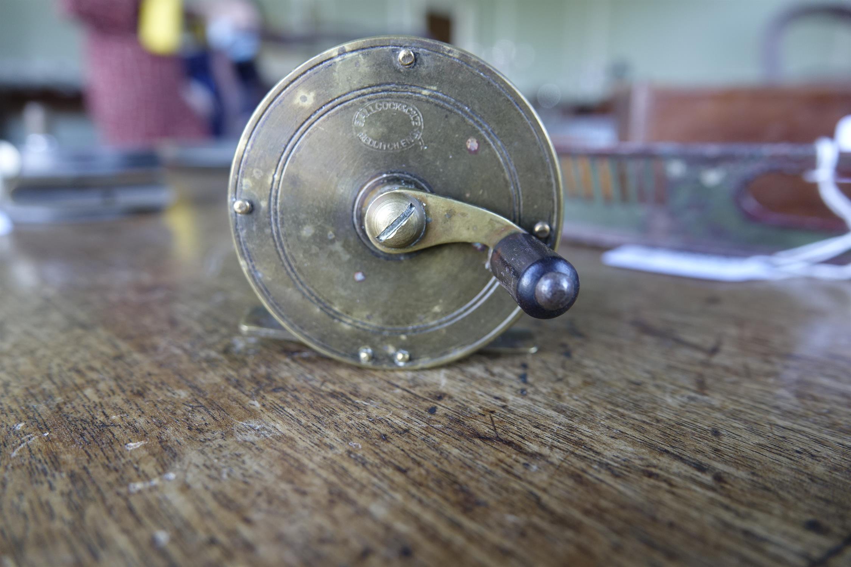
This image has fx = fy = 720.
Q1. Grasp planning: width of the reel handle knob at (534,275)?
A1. 1.1 centimetres

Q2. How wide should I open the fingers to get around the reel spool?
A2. 7.1 centimetres

